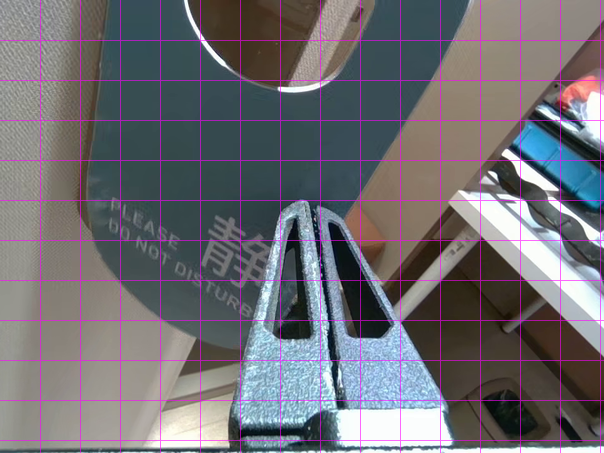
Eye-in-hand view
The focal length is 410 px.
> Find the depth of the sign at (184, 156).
About 12.8 cm.
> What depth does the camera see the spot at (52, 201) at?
About 19.6 cm.
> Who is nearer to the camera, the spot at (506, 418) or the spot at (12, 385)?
The spot at (12, 385).
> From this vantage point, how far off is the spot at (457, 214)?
About 91.6 cm.
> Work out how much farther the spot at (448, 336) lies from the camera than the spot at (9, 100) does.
About 153.4 cm.
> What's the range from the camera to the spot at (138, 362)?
About 32.4 cm.
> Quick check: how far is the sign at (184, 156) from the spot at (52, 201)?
About 11.1 cm.
